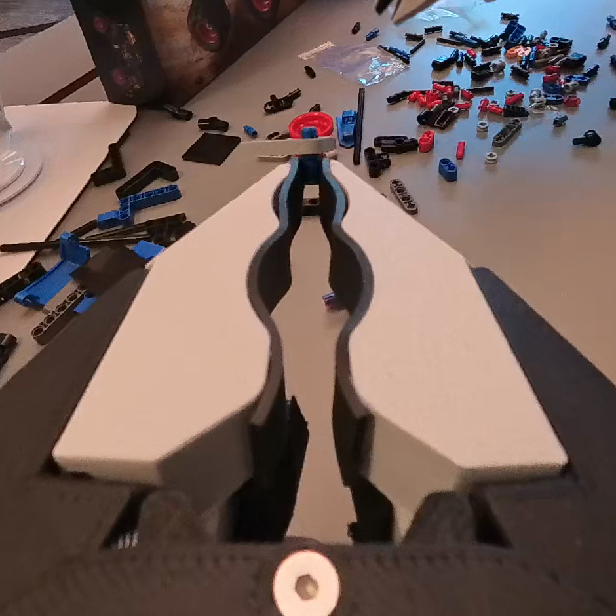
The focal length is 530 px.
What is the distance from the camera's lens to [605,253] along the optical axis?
262mm

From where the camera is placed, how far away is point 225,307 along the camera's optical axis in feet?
0.287

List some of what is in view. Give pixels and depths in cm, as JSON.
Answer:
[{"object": "grey table", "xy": [567, 274], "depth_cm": 25.8}, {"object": "red wheel hub", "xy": [312, 120], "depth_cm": 35.0}]

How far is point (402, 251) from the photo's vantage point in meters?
0.099

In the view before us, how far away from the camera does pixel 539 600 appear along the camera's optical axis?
0.175 feet

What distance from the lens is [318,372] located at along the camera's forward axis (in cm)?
24.7

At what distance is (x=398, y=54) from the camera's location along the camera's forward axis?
0.414 m

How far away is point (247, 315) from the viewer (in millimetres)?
86

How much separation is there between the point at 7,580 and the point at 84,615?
0.038ft

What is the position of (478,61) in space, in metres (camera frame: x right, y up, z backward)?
(0.137, 0.200, -0.396)

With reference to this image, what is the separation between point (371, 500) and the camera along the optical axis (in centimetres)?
20.8

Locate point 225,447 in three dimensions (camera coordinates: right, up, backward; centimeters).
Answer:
(-1.1, -1.7, -7.1)
